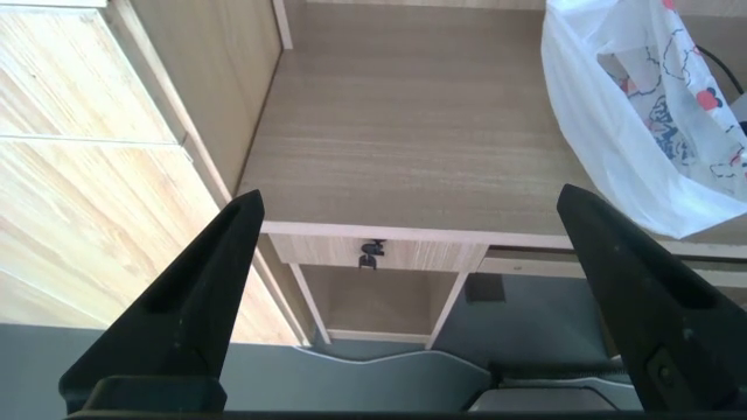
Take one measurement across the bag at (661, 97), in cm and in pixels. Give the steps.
Real size: about 18.4 cm
Opposite edges: (572, 147), (710, 71)
Size in pixels = sqrt((710 - 572)^2 + (147 - 71)^2) = 158 px
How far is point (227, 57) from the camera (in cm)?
42.0
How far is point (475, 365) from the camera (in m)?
1.01
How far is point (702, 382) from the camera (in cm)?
7.2
